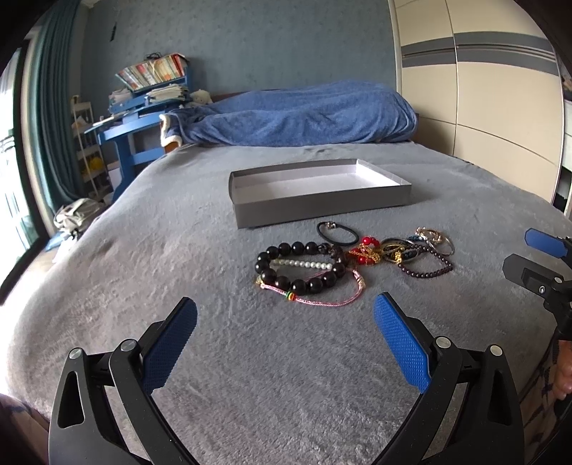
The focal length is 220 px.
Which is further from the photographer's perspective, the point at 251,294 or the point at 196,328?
the point at 251,294

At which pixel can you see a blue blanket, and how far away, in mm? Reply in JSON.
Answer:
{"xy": [304, 118], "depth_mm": 996}

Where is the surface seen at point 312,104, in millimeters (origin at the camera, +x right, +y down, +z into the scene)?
(150, -734, 1066)

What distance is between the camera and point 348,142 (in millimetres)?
1006

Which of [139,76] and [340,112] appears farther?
[139,76]

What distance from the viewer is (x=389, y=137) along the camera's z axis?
0.987 m

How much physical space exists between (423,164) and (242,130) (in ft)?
2.747

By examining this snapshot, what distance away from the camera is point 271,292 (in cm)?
19.3

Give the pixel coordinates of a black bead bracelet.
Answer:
[282,250]

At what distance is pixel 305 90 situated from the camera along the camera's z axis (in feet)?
3.836

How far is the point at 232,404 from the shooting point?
0.343ft

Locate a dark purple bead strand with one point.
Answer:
[427, 274]

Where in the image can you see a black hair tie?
(338, 233)

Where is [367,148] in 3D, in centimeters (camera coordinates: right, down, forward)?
(34.3, -37.0, 83.4)

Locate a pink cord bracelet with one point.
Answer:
[322, 303]

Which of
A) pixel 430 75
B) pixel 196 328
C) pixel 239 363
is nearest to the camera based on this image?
pixel 239 363

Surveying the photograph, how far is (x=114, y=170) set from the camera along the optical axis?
1.442 metres

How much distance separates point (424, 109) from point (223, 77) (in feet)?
5.682

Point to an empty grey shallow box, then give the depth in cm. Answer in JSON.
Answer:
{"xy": [322, 207], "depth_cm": 30.1}

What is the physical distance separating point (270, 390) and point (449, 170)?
778 mm

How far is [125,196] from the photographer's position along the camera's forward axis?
1.479ft

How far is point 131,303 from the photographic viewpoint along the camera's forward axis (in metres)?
0.176

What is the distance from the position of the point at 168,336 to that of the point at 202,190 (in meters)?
0.419
